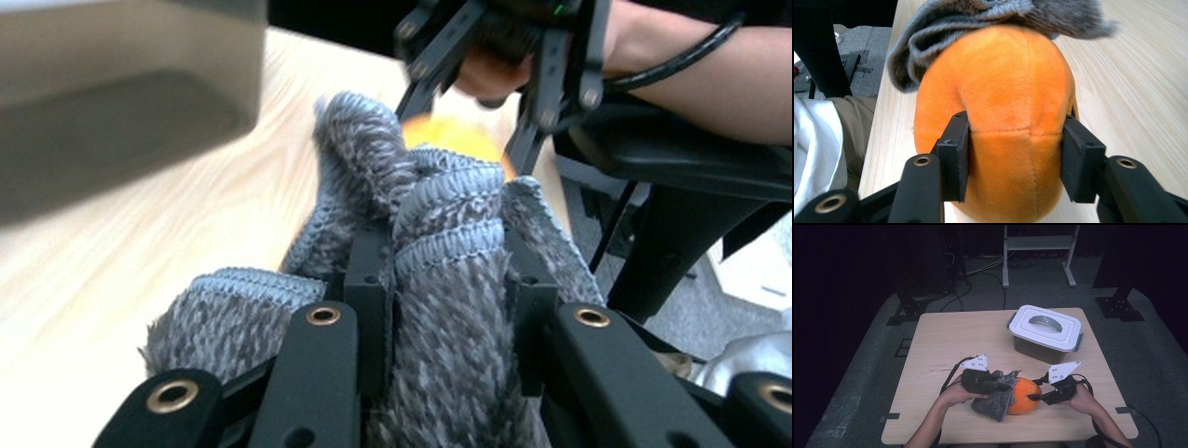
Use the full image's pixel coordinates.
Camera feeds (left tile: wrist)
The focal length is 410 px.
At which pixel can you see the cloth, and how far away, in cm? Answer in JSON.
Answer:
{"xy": [439, 281], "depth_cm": 7.8}

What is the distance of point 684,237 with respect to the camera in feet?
1.380

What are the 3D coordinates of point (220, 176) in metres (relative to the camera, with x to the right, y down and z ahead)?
(-0.124, -0.034, 0.283)

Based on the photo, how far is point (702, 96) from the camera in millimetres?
316

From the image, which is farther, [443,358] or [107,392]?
[107,392]

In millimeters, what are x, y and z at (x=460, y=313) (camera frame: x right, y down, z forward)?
(12, 17, 75)

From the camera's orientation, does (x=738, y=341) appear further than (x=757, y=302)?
No

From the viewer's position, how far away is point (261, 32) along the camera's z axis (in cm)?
27.6

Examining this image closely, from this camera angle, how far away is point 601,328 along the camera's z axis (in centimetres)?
6.8

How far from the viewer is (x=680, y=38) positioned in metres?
0.291

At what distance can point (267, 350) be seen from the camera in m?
0.081

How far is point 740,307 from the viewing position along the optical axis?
4.091 feet

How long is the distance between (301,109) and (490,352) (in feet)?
1.084

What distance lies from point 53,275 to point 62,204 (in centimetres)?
5.4

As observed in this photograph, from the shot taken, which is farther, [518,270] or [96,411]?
[96,411]

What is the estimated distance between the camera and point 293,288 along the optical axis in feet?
0.288

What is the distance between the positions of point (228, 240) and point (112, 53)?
11.4 cm
